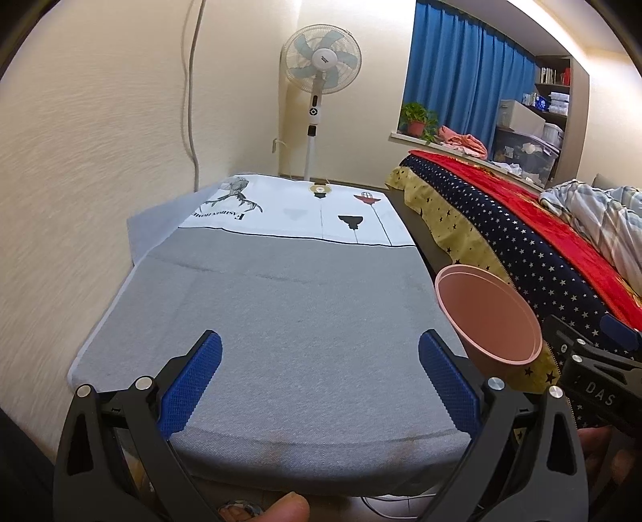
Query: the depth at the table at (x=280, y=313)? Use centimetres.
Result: 29
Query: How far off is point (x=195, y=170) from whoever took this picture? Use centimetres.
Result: 47
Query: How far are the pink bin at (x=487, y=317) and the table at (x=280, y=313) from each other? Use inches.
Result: 18
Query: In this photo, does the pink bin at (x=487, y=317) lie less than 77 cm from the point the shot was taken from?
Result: yes
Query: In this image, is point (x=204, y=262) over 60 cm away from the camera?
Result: no
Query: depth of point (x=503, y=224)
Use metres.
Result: 0.47
